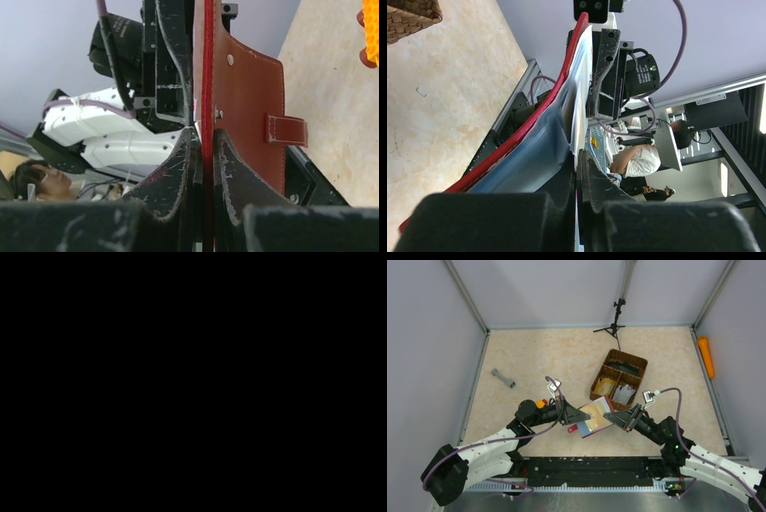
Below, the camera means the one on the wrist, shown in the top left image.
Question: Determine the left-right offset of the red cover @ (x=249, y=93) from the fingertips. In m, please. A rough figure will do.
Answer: About 0.02 metres right.

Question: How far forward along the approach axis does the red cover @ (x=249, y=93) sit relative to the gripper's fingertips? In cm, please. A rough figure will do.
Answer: About 4 centimetres along the axis.

